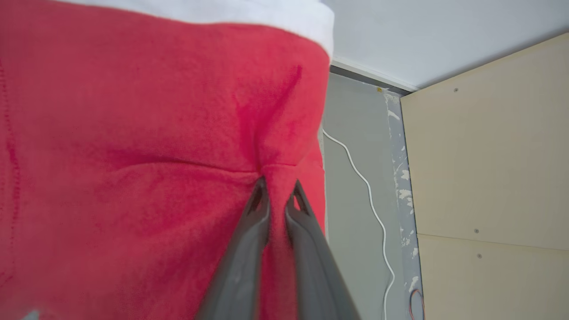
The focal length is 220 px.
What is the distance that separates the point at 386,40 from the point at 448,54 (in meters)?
0.244

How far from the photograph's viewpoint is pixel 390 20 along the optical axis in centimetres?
52.4

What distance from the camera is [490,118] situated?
27.11 inches

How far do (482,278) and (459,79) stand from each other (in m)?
0.700

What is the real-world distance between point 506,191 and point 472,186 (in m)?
0.093

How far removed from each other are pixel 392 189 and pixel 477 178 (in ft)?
0.869

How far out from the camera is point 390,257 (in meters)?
0.777

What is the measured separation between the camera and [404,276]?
2.627ft

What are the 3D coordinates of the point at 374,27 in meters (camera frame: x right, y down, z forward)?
(0.229, -0.381, 0.546)

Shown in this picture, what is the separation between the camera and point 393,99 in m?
0.918

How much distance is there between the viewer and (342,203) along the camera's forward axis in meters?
0.705

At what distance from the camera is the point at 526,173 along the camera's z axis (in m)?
0.604

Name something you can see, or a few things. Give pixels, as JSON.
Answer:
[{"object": "white cable", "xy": [370, 194]}]

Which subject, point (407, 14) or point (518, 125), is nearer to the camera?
point (407, 14)

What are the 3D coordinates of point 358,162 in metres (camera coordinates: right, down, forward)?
(0.261, -0.049, 0.765)

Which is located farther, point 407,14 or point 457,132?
point 457,132

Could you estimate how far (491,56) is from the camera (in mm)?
685

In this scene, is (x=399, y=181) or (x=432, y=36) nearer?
(x=432, y=36)
